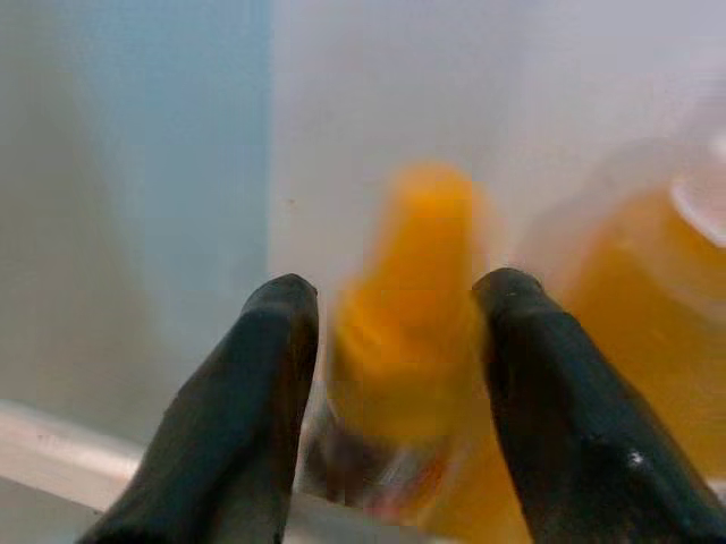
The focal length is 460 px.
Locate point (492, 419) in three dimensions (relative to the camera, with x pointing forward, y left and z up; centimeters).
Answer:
(8.2, -2.3, -2.7)

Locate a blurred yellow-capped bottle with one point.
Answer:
(408,296)

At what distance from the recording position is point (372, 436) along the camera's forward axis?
0.287 feet

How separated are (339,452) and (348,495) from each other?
1.2 cm

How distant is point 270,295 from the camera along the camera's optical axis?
79 millimetres

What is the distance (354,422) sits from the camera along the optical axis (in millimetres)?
87

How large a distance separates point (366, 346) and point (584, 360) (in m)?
0.04

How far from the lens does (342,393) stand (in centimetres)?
8.6

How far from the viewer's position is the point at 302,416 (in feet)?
0.25

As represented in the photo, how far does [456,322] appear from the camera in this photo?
8.6 cm

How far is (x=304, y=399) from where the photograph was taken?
0.07 meters

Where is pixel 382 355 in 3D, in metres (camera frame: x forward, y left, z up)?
(0.082, -0.004, -0.016)

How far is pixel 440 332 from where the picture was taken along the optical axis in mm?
85
